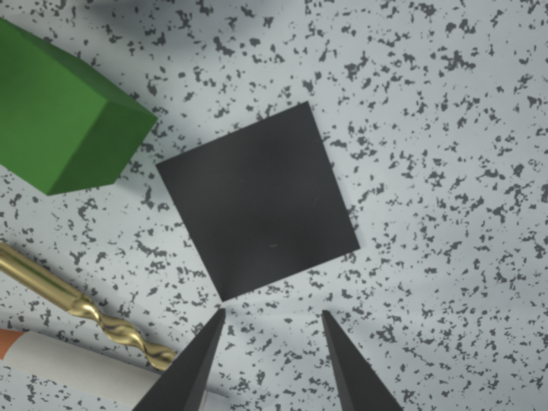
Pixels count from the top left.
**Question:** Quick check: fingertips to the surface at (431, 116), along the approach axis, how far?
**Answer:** 6 millimetres more.

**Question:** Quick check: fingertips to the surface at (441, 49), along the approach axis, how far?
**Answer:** 6 millimetres more.

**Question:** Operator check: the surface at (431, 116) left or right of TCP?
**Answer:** I'd say right.

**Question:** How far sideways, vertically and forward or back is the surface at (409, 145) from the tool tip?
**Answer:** The fingertips need to go 60 millimetres to the right, 79 millimetres up and 6 millimetres forward.

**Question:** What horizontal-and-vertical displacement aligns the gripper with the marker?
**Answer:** I'd say 85 millimetres to the left and 20 millimetres down.

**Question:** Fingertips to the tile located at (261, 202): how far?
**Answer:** 55 millimetres, roughly.

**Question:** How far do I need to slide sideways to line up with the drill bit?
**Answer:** It comes to 88 millimetres to the left.

